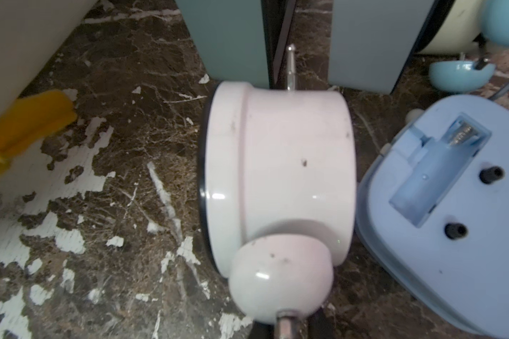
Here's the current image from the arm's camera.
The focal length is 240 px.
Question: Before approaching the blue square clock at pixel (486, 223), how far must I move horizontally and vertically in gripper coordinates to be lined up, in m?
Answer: right by 0.085; up by 0.025

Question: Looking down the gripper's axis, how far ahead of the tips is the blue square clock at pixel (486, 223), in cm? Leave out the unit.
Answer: 2.3

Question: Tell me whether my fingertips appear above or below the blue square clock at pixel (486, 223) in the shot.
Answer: below

